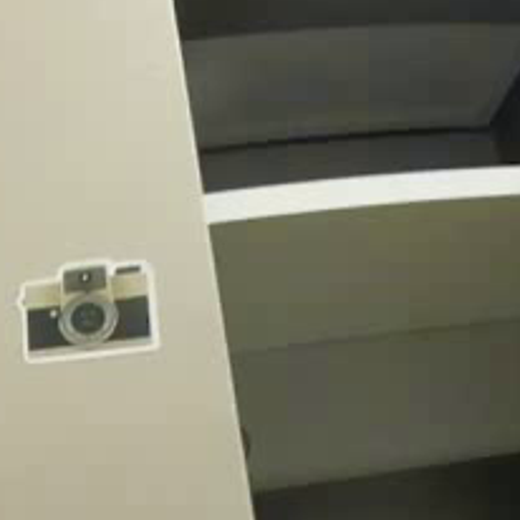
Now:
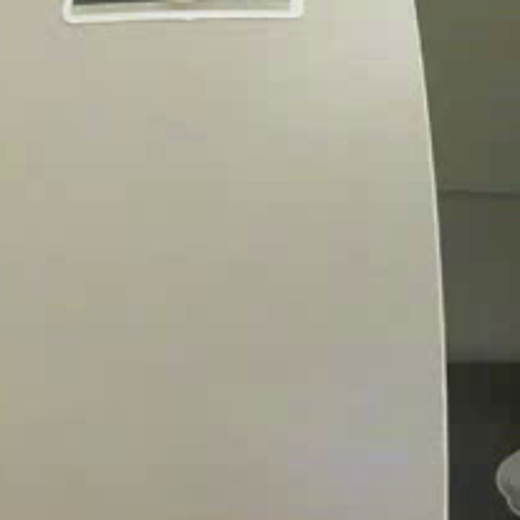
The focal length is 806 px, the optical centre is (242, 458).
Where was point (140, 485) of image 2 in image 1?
out of view
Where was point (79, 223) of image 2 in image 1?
[52, 484]
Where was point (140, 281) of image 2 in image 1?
[89, 514]
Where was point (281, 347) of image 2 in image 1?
out of view
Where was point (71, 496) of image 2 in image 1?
out of view
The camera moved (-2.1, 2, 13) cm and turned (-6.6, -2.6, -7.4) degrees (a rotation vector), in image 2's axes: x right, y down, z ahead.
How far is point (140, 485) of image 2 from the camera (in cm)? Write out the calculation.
In image 1: out of view, so can't triangulate
Depth by eye ≈ 13.7 cm
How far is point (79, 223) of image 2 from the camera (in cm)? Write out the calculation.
In image 1: (52, 484)
Lens distortion: too large to triangulate
Depth by eye ≈ 13.7 cm
